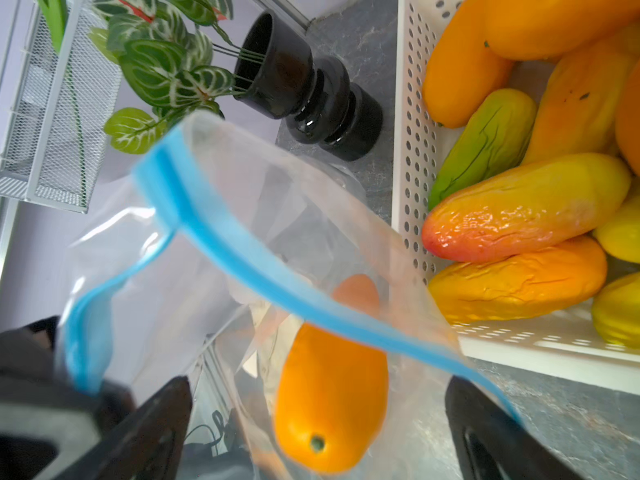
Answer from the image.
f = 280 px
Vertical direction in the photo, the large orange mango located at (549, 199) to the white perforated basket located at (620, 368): down.
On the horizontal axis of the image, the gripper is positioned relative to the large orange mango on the left.
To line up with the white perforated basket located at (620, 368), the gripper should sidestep right.
